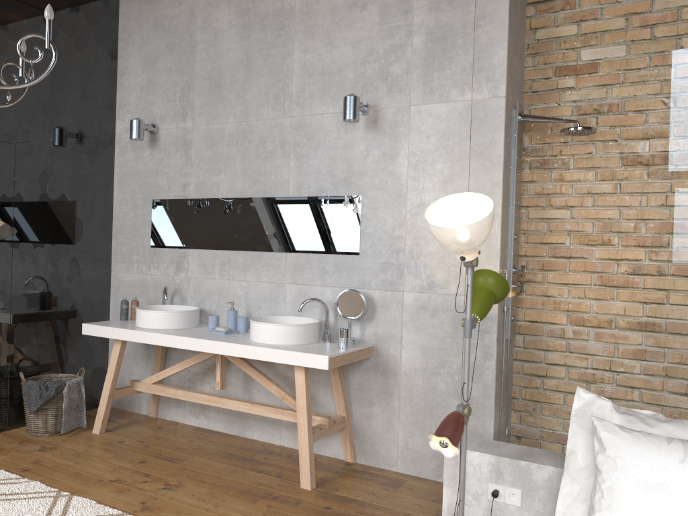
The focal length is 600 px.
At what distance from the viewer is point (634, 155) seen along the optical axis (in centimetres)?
245

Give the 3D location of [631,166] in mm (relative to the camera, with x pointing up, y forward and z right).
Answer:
(378, 2456, 1184)

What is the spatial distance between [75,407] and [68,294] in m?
0.89

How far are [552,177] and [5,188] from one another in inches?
140

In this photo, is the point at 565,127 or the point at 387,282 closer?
the point at 565,127

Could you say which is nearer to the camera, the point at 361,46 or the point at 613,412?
the point at 613,412

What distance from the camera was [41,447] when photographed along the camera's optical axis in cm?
386

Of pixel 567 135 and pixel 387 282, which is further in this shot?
pixel 387 282

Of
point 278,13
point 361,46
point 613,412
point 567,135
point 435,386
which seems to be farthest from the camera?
point 278,13

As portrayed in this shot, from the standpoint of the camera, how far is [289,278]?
4.03 m

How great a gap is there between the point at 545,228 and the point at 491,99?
0.64m

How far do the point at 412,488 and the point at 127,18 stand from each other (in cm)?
414

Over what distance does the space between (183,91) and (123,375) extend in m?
2.30

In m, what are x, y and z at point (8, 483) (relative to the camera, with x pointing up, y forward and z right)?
(-1.23, 3.24, -1.83)

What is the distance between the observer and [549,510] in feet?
7.88

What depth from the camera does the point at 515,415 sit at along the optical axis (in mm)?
2674

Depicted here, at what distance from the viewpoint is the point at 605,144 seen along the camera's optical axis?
2.50m

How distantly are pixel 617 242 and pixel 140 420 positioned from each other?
11.8ft

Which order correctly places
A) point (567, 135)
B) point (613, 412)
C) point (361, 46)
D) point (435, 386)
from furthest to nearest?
point (361, 46)
point (435, 386)
point (567, 135)
point (613, 412)

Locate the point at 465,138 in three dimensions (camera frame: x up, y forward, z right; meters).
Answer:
(0.69, 3.44, 0.71)

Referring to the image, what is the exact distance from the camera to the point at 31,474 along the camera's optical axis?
341 cm

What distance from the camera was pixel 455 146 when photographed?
11.4 ft

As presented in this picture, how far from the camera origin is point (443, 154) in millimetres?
3511
